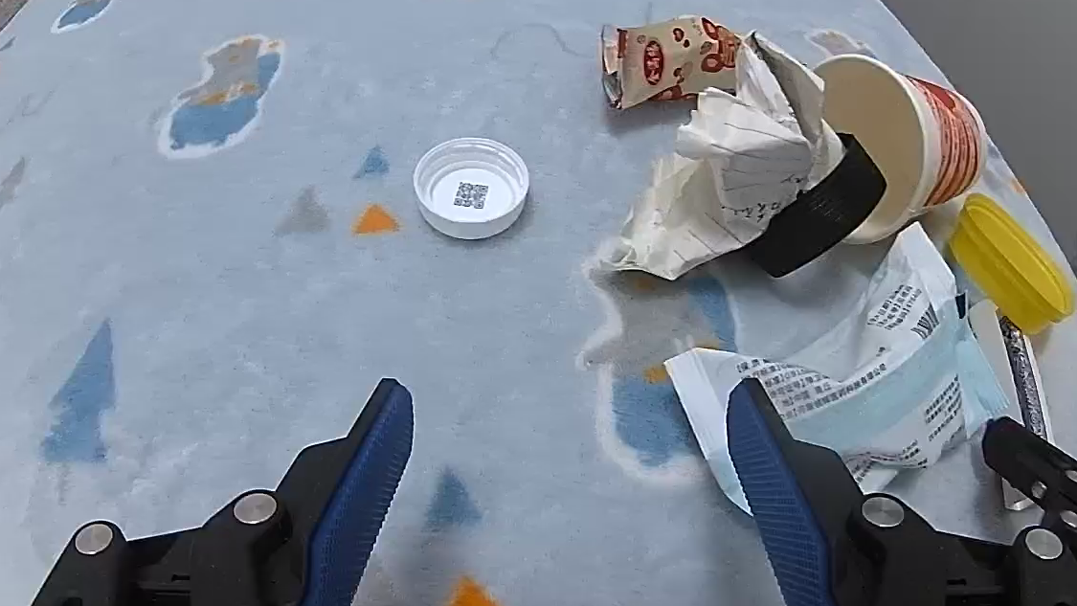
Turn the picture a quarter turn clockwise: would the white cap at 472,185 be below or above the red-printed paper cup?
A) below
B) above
B
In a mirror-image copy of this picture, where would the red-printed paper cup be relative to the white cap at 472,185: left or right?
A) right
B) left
B
